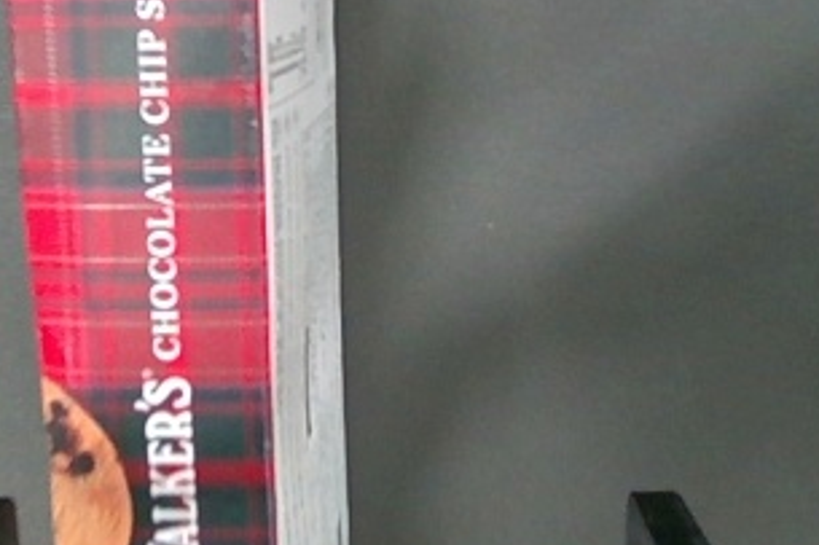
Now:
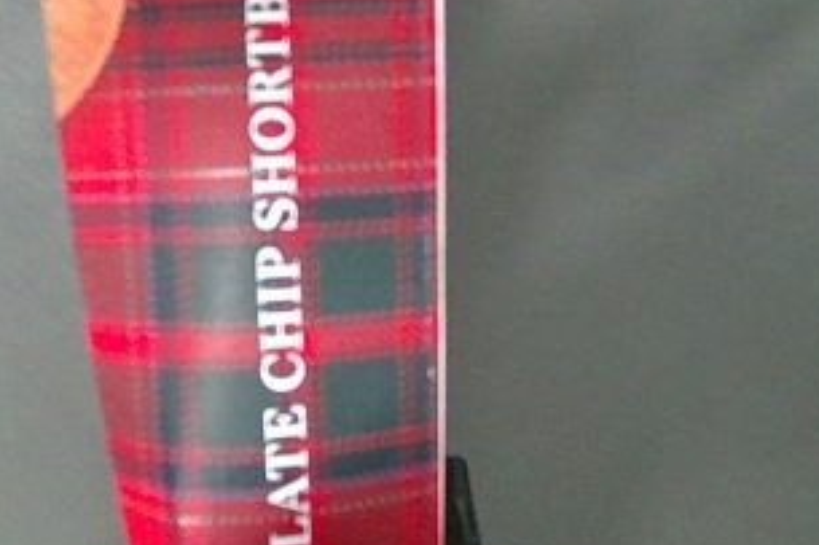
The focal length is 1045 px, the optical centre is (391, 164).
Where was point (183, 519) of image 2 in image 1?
moved
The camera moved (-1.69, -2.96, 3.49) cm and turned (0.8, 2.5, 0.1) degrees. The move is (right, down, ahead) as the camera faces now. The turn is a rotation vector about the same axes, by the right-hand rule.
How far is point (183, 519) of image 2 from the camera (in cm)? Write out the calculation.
In image 1: it moved, so can't triangulate
Depth ≈ 10.4 cm
